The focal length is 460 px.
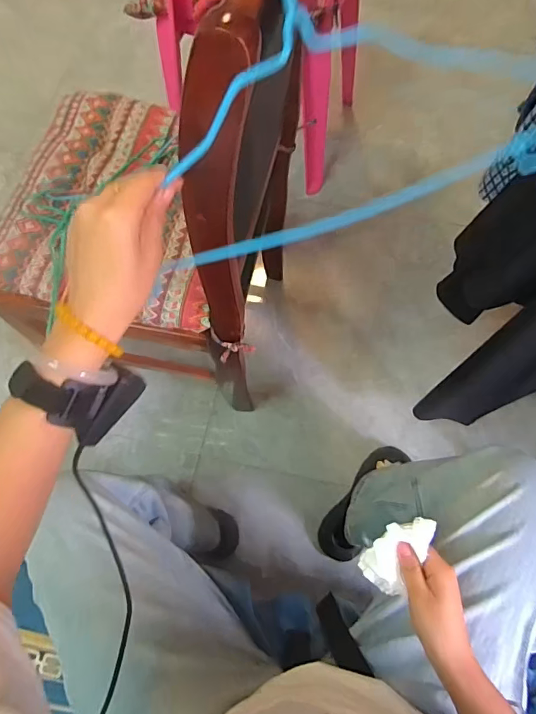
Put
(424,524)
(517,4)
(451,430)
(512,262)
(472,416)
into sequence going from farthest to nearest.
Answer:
(517,4)
(451,430)
(472,416)
(512,262)
(424,524)

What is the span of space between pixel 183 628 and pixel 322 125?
3.930 ft

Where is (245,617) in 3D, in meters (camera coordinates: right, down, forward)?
(-0.030, 0.346, 0.601)

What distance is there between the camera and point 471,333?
1.20m

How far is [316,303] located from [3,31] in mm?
1586

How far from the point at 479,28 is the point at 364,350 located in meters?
1.61

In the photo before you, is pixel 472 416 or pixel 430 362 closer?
pixel 472 416

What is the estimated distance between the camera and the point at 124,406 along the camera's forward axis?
0.40 meters

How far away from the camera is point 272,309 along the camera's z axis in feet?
4.13

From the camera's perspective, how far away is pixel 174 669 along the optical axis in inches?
18.85

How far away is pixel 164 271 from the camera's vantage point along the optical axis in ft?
2.35

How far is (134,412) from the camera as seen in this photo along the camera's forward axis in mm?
1090

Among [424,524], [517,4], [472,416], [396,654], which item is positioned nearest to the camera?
[424,524]

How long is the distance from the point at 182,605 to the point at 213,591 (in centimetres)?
7.3

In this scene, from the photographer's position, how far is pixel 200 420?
1129 millimetres

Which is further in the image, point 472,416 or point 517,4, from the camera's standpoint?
point 517,4

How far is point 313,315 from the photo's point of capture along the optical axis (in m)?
1.26

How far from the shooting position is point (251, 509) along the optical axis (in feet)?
3.35

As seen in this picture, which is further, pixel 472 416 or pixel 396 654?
pixel 472 416

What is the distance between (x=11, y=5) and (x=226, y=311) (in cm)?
194.9

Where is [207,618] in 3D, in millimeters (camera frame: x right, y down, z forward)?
(-73, 314, 543)

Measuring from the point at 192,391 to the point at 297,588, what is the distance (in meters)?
0.52

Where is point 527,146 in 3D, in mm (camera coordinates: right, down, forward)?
(399, -324, 709)
